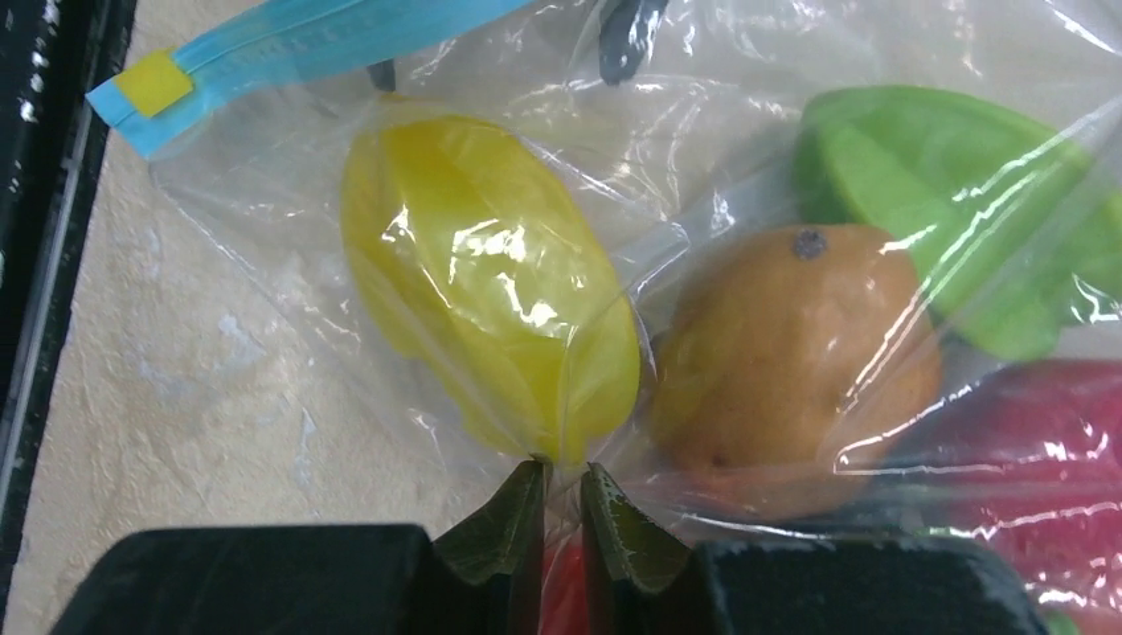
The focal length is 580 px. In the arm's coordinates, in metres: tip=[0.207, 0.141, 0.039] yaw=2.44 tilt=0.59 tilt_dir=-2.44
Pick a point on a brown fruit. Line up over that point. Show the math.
Brown fruit: pixel (801, 369)
Going straight down, the gripper lands at: (562, 466)
Error right in the image ≈ 0.050 m
Error up in the image ≈ 0.029 m
Image right, in the arm's axes = (cos(yaw), sin(yaw)) = (cos(2.44), sin(2.44)) = (-0.764, 0.645)
Image up, in the arm's axes = (-sin(yaw), cos(yaw)) = (-0.645, -0.764)
Move = error right × image right + error up × image up = 0.050 × (-0.764, 0.645) + 0.029 × (-0.645, -0.764) = (-0.057, 0.010) m
Target = tip + move = (0.207, 0.141) + (-0.057, 0.010) = (0.150, 0.151) m
Length of the move = √((-0.057)² + 0.010²) = 0.058 m
Already lined up (within 0.02 m)? 0.058 ≥ 0.02, so no
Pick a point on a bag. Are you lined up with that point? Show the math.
Bag: pixel (687, 192)
Going straight down, the gripper lands at: (562, 466)
Error right in the image ≈ 0.041 m
Error up in the image ≈ 0.070 m
Image right, in the arm's axes = (cos(yaw), sin(yaw)) = (cos(2.44), sin(2.44)) = (-0.764, 0.645)
Image up, in the arm's axes = (-sin(yaw), cos(yaw)) = (-0.645, -0.764)
Move = error right × image right + error up × image up = 0.041 × (-0.764, 0.645) + 0.070 × (-0.645, -0.764) = (-0.076, -0.027) m
Target = tip + move = (0.207, 0.141) + (-0.076, -0.027) = (0.131, 0.114) m
Length of the move = √((-0.076)² + (-0.027)²) = 0.081 m
Lined up (within 0.02 m)? 0.081 ≥ 0.02, so no
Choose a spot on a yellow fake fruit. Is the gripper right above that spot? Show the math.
Yellow fake fruit: pixel (496, 303)
Going straight down, the gripper lands at: (562, 466)
Error right in the image ≈ -0.015 m
Error up in the image ≈ 0.044 m
Image right, in the arm's axes = (cos(yaw), sin(yaw)) = (cos(2.44), sin(2.44)) = (-0.764, 0.645)
Image up, in the arm's axes = (-sin(yaw), cos(yaw)) = (-0.645, -0.764)
Move = error right × image right + error up × image up = -0.015 × (-0.764, 0.645) + 0.044 × (-0.645, -0.764) = (-0.017, -0.043) m
Target = tip + move = (0.207, 0.141) + (-0.017, -0.043) = (0.190, 0.098) m
Length of the move = √((-0.017)² + (-0.043)²) = 0.046 m
Lined up (within 0.02 m)? 0.046 ≥ 0.02, so no
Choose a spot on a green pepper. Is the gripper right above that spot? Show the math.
Green pepper: pixel (929, 164)
Going straight down, the gripper lands at: (562, 466)
Error right in the image ≈ 0.092 m
Error up in the image ≈ 0.075 m
Image right, in the arm's axes = (cos(yaw), sin(yaw)) = (cos(2.44), sin(2.44)) = (-0.764, 0.645)
Image up, in the arm's axes = (-sin(yaw), cos(yaw)) = (-0.645, -0.764)
Move = error right × image right + error up × image up = 0.092 × (-0.764, 0.645) + 0.075 × (-0.645, -0.764) = (-0.119, 0.002) m
Target = tip + move = (0.207, 0.141) + (-0.119, 0.002) = (0.088, 0.143) m
Length of the move = √((-0.119)² + 0.002²) = 0.119 m
Lined up (within 0.02 m)? 0.119 ≥ 0.02, so no
